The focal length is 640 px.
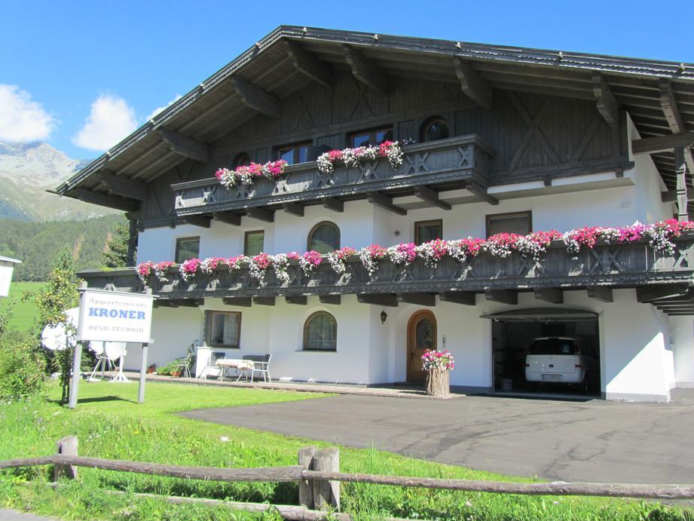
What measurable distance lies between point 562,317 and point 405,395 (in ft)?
16.5

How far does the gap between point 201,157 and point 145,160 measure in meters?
2.50

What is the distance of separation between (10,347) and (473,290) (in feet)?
36.7

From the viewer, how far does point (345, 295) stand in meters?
21.1

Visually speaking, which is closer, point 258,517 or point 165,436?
point 258,517

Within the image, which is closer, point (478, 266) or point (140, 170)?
point (478, 266)

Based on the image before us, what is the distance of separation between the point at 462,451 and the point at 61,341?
9.22 m

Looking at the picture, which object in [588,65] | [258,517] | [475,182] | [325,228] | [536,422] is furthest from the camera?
[325,228]

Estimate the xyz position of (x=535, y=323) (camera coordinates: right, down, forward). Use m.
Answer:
(7.96, 2.67, 26.71)

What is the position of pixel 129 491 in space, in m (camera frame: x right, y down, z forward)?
(-2.33, 2.47, 6.87)

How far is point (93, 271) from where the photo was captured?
26038 mm

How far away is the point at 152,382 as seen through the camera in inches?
820

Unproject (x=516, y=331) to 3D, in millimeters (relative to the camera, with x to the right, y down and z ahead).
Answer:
(7119, 2971, 26545)

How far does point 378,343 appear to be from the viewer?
820 inches

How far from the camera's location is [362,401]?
15.7 m

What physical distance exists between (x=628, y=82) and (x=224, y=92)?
13604 mm

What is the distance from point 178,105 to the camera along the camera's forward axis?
910 inches

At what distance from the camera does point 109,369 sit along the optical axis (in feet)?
83.7

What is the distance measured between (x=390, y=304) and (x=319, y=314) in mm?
2882

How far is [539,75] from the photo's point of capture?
1654 centimetres

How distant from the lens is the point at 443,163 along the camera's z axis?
18051 millimetres

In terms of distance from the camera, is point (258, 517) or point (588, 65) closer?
point (258, 517)

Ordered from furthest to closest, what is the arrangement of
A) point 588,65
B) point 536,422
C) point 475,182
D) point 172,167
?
1. point 172,167
2. point 475,182
3. point 588,65
4. point 536,422
